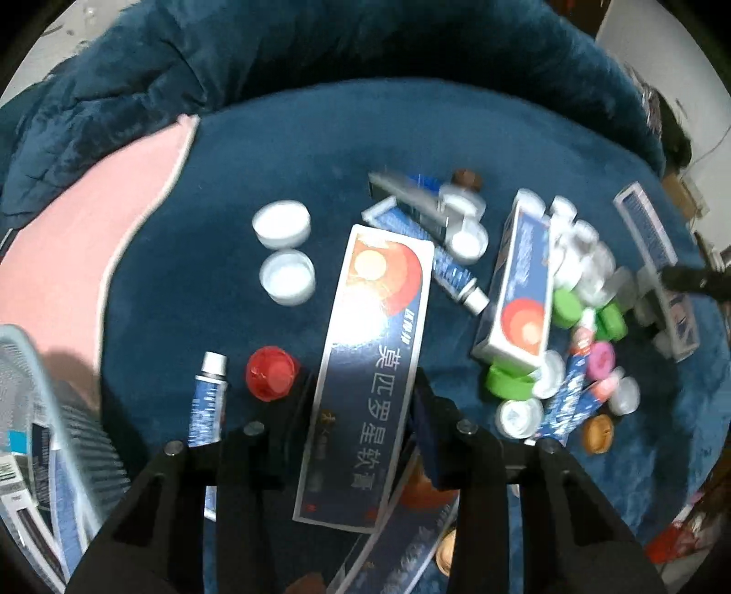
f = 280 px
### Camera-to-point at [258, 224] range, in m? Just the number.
0.170

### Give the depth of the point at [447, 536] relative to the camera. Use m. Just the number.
0.103

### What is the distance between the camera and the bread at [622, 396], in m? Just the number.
Not in this picture

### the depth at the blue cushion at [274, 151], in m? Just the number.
0.222

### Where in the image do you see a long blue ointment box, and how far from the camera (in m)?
[373, 361], 0.110 m

